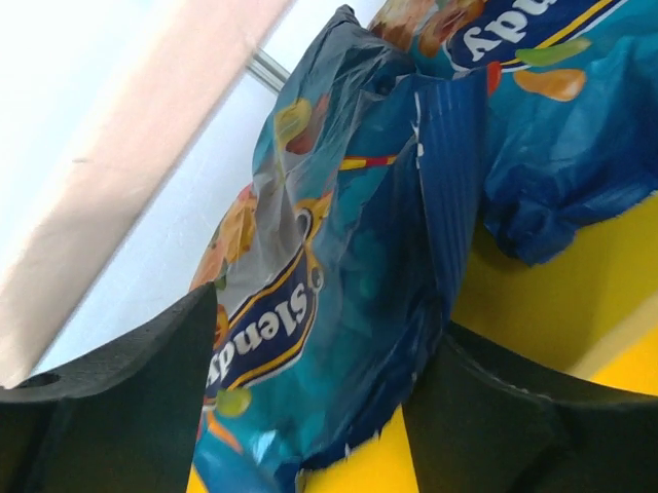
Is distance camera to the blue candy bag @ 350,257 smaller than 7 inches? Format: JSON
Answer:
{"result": true}
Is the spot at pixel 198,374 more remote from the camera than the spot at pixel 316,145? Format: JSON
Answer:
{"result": false}
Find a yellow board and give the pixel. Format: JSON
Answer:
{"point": [536, 308]}
